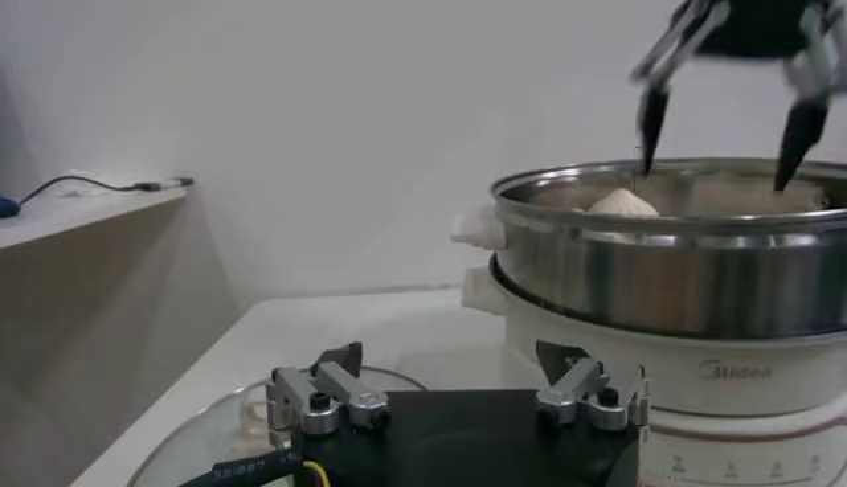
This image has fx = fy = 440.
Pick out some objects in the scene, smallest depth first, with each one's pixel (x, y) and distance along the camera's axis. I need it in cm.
1. stainless steel steamer pot: [678, 273]; 24.7 cm
2. white electric cooker: [774, 412]; 26.5 cm

